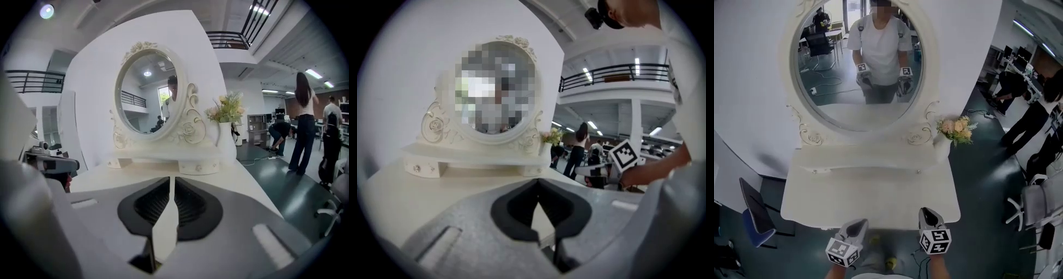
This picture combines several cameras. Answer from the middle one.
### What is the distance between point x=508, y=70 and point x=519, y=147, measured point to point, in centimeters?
Somewhere around 48.9 cm.

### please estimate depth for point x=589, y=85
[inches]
Roughly 76.2 in.

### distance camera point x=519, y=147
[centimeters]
Roughly 50.5 cm from the viewpoint.

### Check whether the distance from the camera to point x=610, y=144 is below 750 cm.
Yep.

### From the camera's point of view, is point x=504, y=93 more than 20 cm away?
Yep.

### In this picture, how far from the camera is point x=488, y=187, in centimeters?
27.4 cm, roughly.

